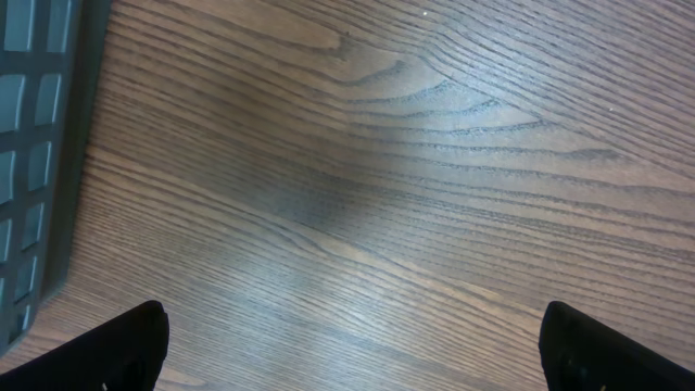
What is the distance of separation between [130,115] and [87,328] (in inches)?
7.08

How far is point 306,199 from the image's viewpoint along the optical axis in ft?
0.779

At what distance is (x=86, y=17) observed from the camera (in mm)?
195

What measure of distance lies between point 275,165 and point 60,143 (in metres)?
0.121

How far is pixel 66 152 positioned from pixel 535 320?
0.340m

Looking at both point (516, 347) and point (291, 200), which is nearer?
point (291, 200)

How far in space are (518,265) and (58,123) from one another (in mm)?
296

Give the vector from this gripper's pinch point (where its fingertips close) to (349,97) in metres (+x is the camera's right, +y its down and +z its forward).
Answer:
(0.001, -0.094, 0.121)

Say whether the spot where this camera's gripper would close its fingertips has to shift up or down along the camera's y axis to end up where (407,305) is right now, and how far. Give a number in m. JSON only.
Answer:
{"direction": "down", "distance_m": 0.047}

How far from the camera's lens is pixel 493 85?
8.32 inches

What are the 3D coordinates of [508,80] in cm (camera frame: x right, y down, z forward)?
(9.6, -6.9, 21.0)

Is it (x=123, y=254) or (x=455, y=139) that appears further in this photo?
(x=123, y=254)

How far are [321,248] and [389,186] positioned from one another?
6.4cm

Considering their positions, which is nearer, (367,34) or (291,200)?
(367,34)

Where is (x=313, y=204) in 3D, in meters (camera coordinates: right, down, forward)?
(-0.024, 0.006, 0.238)

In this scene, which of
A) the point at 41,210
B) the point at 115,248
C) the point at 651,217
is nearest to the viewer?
the point at 41,210

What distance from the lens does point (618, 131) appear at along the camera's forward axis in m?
0.216

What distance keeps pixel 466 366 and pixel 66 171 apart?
0.315 m

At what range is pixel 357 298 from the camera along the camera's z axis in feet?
0.848

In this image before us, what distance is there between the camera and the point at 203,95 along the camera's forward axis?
220mm

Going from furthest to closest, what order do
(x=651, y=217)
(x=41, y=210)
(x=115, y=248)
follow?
1. (x=115, y=248)
2. (x=651, y=217)
3. (x=41, y=210)

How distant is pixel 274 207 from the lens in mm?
240

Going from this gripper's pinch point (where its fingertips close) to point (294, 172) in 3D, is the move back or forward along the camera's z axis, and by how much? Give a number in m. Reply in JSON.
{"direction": "forward", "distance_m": 0.137}

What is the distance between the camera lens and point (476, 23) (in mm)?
202

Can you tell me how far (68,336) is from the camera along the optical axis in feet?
0.924

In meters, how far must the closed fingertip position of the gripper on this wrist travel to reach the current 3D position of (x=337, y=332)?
0.187

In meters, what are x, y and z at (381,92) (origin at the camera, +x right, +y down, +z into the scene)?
(0.020, -0.063, 0.215)
